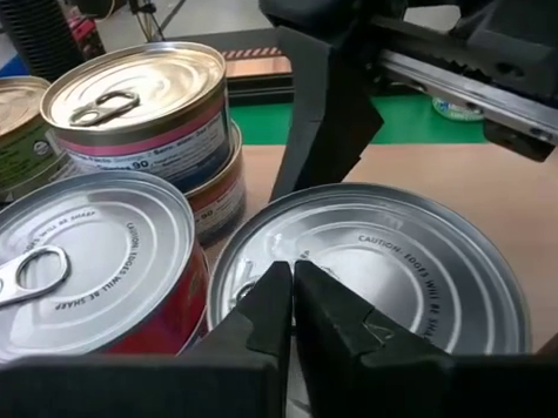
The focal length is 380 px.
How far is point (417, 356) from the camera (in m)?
0.057
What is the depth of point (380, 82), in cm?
13.8
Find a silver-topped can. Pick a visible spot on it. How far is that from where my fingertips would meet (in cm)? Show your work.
Where the fingertips would meet: at (293, 277), depth: about 11.0 cm
Silver-topped can: at (397, 247), depth: about 12.0 cm
Forward = object depth - fingertip depth = 12.0 - 11.0 = 1.0 cm
Right of the fingertips: about 3.4 cm
Down from the fingertips: about -0.8 cm
Distance = sqrt(forward^2 + right^2 + down^2) = sqrt(1.0^2 + 3.4^2 + (-0.8)^2) = 3.6 cm
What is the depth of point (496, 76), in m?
0.105
